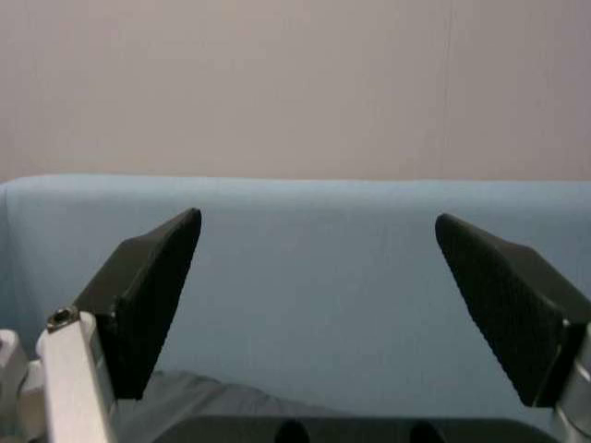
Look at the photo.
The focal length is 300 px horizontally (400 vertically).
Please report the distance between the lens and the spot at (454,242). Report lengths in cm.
about 11.3 cm
